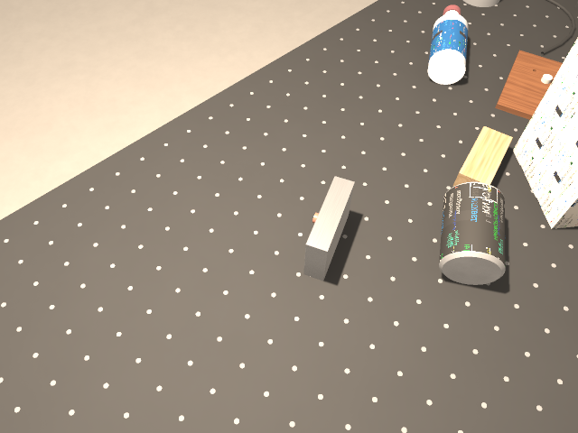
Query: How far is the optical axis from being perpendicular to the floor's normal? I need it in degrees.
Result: 56
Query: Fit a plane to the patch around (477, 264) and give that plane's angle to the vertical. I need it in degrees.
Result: 0
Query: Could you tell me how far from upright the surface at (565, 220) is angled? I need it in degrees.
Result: 0
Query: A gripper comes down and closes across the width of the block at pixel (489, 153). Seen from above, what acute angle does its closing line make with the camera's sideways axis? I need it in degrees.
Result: 31
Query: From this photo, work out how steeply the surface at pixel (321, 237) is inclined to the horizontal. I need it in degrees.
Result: 0
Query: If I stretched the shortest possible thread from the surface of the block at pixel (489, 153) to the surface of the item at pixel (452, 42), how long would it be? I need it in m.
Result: 0.12
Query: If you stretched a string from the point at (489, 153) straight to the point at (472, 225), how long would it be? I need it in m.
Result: 0.17
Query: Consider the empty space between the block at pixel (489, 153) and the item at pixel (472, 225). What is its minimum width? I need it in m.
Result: 0.03
